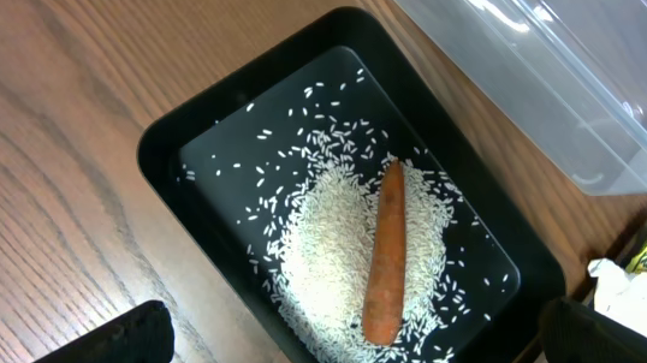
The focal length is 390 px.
The gripper should point straight at the black tray seen at (344, 43). How far must it move in each in-plane direction?
0.8 cm to the left and 3.5 cm up
Teleop check — nudging the hand 20 cm forward, would it still be short of the black tray seen at (344, 43)?
yes
